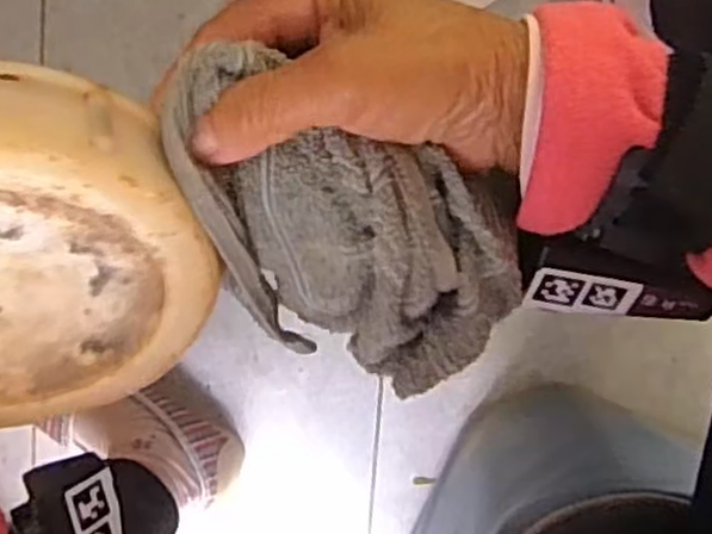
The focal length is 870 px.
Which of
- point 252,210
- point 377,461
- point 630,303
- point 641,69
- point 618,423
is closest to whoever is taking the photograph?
point 641,69

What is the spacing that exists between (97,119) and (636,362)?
0.596m

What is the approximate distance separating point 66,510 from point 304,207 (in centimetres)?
15.6

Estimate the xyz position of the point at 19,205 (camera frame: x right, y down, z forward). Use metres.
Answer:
(-0.095, -0.017, 0.244)

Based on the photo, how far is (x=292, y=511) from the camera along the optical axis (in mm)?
776

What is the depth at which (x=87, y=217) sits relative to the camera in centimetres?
25.4

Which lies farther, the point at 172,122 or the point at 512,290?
the point at 512,290

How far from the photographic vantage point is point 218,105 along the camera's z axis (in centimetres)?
25.8

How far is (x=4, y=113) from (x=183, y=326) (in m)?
0.103

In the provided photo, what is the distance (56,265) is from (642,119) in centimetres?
18.0

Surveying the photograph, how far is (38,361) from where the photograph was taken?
302mm

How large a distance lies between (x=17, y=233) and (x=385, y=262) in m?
0.111

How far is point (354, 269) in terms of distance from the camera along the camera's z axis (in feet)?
0.954

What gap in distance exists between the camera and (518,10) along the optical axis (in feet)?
2.304

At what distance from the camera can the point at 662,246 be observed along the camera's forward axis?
29.9 centimetres

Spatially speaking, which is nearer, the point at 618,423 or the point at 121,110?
the point at 121,110

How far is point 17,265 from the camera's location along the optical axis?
261mm

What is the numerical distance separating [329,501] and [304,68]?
1.938 feet

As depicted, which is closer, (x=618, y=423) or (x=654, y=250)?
(x=654, y=250)

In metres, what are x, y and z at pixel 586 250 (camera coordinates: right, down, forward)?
(0.079, -0.006, 0.303)

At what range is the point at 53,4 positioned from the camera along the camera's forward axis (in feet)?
2.390

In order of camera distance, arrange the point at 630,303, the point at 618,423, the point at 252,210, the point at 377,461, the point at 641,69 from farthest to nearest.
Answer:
the point at 377,461 → the point at 618,423 → the point at 630,303 → the point at 252,210 → the point at 641,69

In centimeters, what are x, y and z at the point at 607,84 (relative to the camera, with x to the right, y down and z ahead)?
(7.2, -5.2, 25.1)
